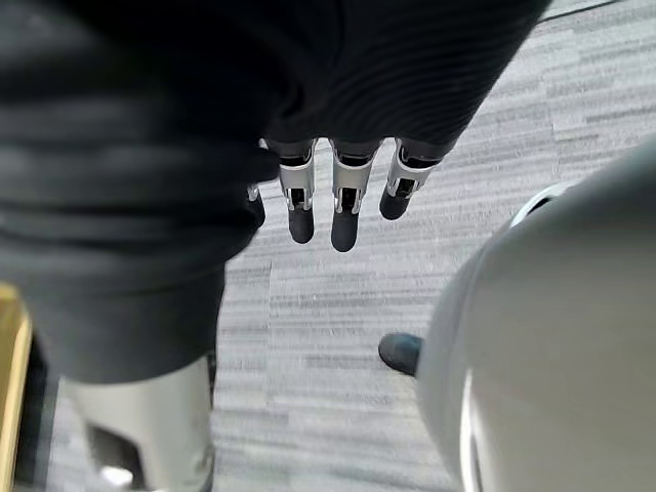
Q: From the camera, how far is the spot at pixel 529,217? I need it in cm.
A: 11
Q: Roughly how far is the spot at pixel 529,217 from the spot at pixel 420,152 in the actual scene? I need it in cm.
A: 5
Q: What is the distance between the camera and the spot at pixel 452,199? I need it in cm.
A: 54
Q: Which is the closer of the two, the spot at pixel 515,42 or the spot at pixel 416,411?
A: spot at pixel 515,42
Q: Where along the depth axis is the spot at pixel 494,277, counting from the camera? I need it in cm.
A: 12
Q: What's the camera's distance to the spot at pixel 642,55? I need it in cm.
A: 49
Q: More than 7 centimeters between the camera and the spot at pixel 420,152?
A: yes
